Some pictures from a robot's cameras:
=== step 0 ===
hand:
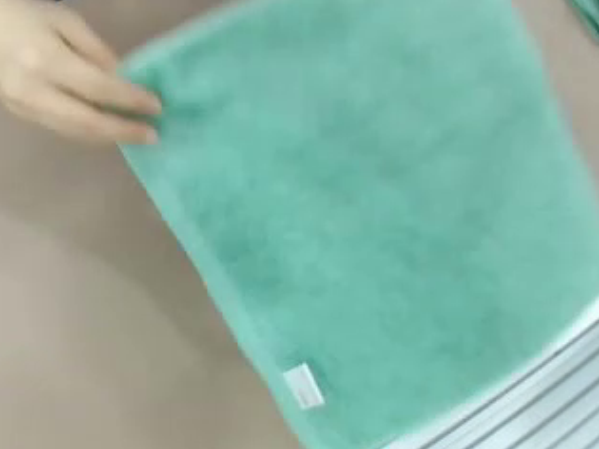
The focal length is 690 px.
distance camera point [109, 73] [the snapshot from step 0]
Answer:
46.0 centimeters
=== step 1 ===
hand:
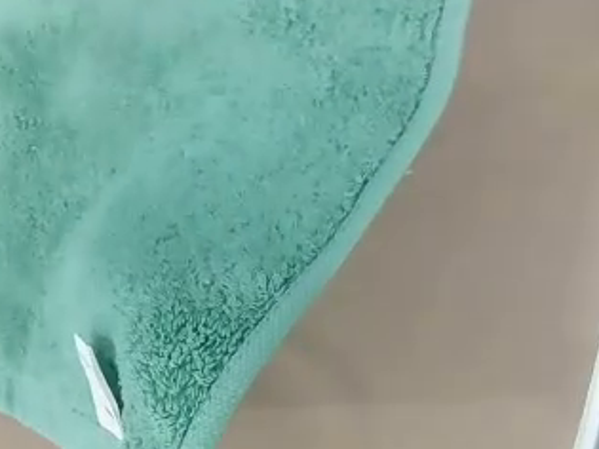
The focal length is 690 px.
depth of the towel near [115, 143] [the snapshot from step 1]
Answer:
26.1 centimeters
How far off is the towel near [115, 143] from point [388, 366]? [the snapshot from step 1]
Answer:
14.3 centimeters
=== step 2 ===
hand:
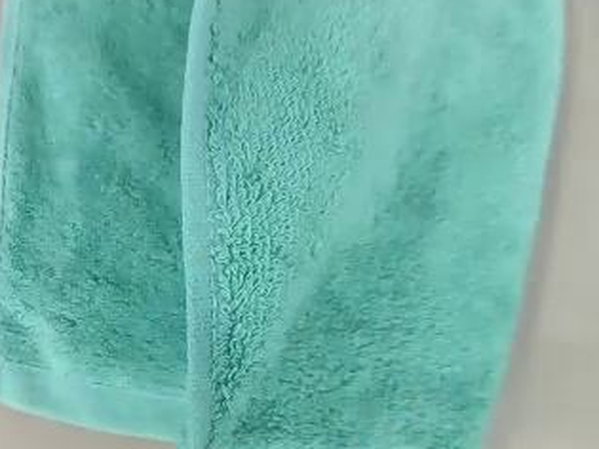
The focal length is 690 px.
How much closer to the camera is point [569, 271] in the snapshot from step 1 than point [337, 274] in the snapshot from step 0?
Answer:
25.9 centimeters
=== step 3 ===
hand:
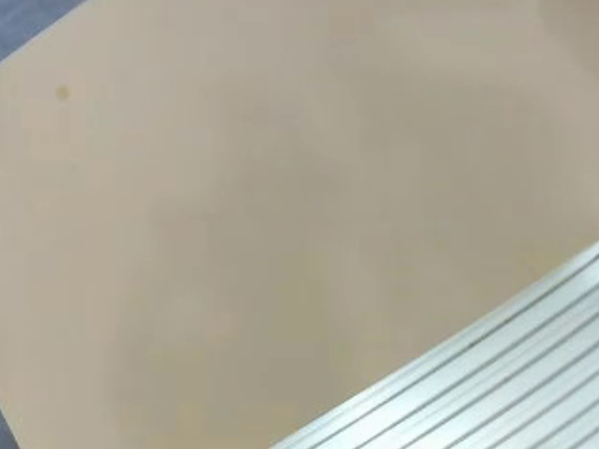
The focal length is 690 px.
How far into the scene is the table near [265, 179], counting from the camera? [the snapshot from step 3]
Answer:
76.8 centimeters
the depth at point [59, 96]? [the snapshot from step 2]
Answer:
22.9 centimeters
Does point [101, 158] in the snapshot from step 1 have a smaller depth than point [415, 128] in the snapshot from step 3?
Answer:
yes
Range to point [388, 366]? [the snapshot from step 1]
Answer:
28.3 centimeters
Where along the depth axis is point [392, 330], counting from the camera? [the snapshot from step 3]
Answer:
71.3 centimeters
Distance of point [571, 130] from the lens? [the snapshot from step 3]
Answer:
74.5 centimeters
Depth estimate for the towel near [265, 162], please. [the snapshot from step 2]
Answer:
21.5 centimeters
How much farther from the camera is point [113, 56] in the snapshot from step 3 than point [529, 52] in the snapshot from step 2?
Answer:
60.4 centimeters
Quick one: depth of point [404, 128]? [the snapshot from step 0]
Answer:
54.3 centimeters
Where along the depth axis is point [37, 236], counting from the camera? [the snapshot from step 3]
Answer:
78.3 centimeters
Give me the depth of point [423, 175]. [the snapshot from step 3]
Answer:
75.0 centimeters
